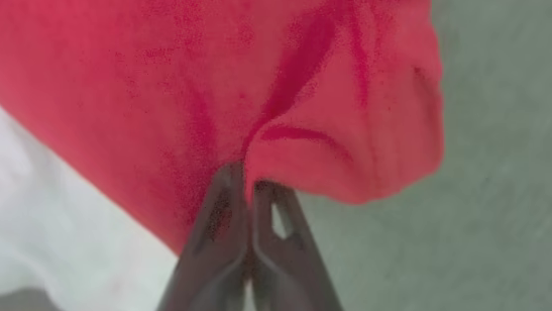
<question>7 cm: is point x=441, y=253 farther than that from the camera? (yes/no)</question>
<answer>Yes</answer>
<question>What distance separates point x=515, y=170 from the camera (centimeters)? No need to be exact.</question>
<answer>14 cm</answer>
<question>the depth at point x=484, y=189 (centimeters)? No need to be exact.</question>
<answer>15 cm</answer>
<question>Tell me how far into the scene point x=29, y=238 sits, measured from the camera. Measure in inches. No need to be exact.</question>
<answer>5 in</answer>
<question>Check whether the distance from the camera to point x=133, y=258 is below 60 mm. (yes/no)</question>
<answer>No</answer>
